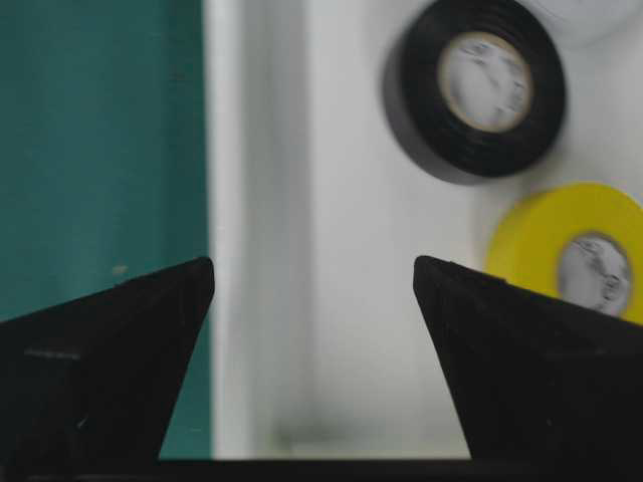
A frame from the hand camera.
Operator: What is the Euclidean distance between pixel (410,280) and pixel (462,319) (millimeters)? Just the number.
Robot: 127
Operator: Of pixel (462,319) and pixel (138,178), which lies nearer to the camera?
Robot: pixel (462,319)
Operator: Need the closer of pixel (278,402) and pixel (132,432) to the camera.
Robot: pixel (132,432)
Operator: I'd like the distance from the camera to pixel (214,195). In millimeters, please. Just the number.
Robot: 193
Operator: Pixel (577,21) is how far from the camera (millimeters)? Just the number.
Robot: 280
